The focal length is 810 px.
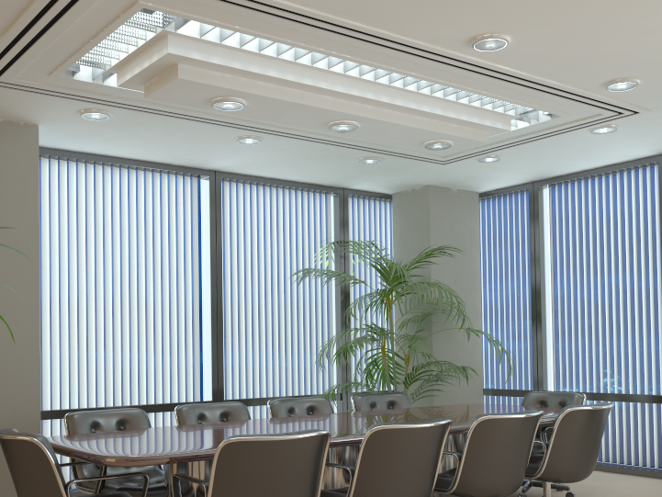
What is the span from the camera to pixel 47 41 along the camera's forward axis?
15.4 ft

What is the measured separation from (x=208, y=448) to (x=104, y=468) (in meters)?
0.97

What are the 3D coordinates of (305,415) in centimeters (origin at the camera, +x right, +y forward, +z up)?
(-20, 622, -130)

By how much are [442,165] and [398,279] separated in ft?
3.99

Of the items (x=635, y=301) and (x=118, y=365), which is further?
(x=635, y=301)

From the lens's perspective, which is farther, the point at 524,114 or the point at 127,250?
the point at 127,250

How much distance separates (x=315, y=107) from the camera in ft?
17.8

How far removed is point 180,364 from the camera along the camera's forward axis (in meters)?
7.70

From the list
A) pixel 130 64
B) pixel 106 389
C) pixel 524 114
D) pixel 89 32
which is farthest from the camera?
pixel 106 389

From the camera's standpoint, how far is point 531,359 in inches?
351

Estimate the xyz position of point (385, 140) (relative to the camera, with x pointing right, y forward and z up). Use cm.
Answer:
(41, 631, 82)

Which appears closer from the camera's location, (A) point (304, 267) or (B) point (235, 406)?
(B) point (235, 406)

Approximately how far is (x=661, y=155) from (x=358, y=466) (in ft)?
16.2

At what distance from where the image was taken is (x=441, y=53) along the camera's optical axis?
5001 mm

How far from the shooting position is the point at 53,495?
13.3 ft

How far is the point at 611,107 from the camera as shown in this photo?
6.16 meters

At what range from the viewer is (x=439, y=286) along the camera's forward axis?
771 cm

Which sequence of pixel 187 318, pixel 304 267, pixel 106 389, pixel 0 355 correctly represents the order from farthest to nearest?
pixel 304 267 → pixel 187 318 → pixel 106 389 → pixel 0 355

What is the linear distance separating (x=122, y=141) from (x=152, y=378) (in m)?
2.20

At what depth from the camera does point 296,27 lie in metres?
4.56

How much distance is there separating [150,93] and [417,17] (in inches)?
67.7

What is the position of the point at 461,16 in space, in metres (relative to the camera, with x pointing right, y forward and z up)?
(0.70, 4.50, 1.24)

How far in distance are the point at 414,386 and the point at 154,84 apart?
5.02 metres
